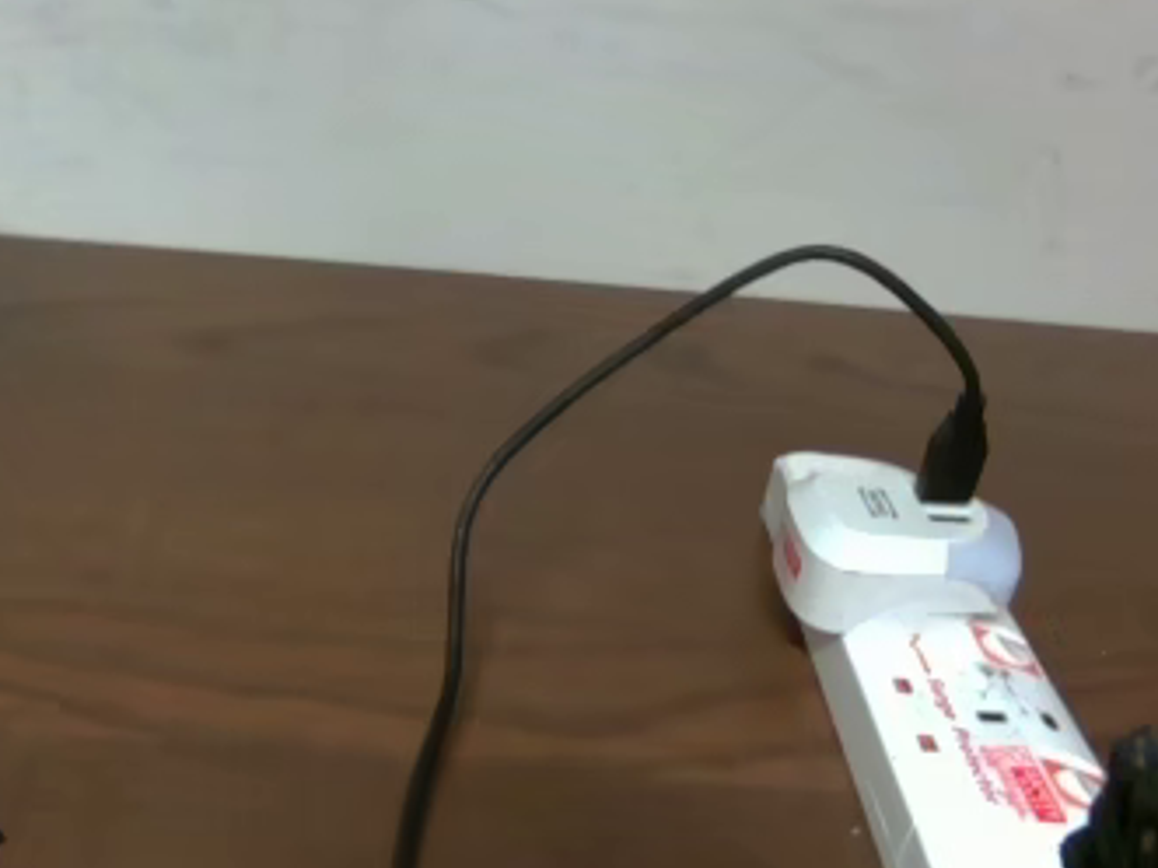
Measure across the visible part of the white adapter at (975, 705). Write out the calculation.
Actual size: about 6.4 cm
Edges: (848, 753), (1048, 679)
Size in the image = sqrt((1048 - 848)^2 + (753 - 679)^2) = 213 px
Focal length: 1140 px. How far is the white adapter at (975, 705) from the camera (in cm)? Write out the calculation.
Depth = focal length * actual size / size in the image = 1140 * 6.4 / 213 = 34.3 cm
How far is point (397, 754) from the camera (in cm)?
31.7
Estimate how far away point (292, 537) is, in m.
0.398
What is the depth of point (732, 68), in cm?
54.5
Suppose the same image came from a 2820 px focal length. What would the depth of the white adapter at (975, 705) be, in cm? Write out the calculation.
Depth = focal length * actual size / size in the image = 2820 * 6.4 / 213 = 84.7 cm
